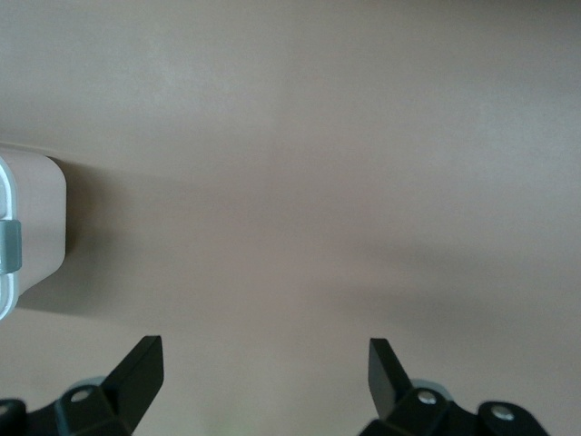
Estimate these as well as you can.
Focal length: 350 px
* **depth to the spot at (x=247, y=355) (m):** 0.597
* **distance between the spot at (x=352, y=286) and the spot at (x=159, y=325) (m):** 0.331
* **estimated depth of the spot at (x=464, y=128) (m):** 0.513
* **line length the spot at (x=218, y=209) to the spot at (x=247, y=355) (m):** 0.256
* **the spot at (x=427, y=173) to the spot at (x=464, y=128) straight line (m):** 0.083
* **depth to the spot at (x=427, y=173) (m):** 0.527
